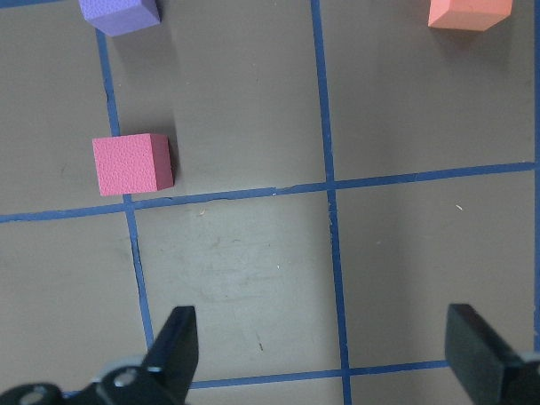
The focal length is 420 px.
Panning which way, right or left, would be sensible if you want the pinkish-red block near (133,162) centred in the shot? Left
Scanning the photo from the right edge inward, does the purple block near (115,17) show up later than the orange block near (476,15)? Yes
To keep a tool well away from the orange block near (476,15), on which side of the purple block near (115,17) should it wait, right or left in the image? Left
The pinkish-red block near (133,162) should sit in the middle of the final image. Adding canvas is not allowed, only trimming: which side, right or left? Right
